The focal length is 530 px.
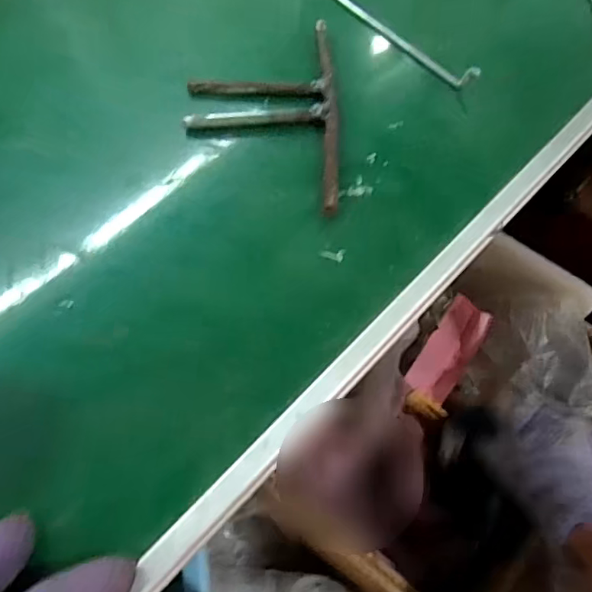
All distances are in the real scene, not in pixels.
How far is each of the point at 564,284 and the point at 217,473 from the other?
44.5 centimetres

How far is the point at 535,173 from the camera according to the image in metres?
0.260

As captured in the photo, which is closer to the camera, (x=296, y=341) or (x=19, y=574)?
(x=19, y=574)

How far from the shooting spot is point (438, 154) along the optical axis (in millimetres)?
267

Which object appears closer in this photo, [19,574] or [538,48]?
[19,574]

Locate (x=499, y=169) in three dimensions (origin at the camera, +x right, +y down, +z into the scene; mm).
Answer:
(100, -62, 260)

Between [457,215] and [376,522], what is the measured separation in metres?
0.378

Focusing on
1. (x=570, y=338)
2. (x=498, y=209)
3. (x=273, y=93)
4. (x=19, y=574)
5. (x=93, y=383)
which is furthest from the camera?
(x=570, y=338)

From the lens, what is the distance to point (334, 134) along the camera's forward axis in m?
0.267

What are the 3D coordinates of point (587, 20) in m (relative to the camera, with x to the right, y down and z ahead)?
(0.178, -0.168, 0.324)

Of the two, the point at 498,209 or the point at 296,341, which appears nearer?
the point at 296,341

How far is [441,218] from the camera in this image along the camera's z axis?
249 mm

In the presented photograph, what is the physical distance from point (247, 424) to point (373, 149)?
15.1 centimetres

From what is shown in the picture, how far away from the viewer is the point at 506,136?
270 millimetres

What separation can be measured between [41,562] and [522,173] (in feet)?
0.850

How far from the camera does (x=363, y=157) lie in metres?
0.265

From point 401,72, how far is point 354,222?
0.105 m

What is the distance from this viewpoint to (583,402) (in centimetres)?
51.1

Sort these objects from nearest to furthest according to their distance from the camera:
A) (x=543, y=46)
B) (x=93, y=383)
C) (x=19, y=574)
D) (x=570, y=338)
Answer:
(x=19, y=574) → (x=93, y=383) → (x=543, y=46) → (x=570, y=338)

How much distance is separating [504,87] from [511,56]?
3.6 cm

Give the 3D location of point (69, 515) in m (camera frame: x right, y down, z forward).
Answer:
(-0.079, 0.077, 0.185)

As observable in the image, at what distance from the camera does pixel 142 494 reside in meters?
0.190

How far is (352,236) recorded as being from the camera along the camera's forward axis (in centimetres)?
24.4
